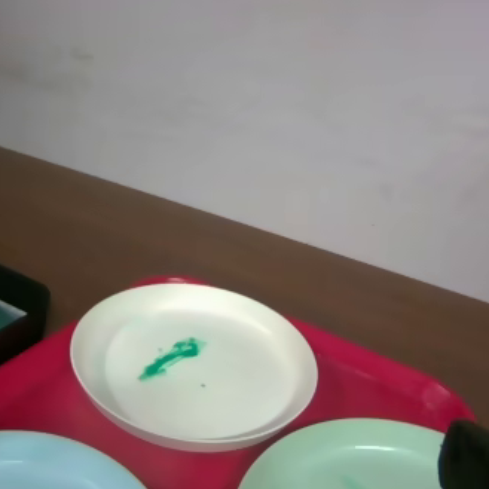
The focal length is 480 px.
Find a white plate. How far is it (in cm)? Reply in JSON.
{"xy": [217, 399], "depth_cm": 35.6}
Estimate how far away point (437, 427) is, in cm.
36.8
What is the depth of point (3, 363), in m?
0.344
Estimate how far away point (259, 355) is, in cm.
40.5
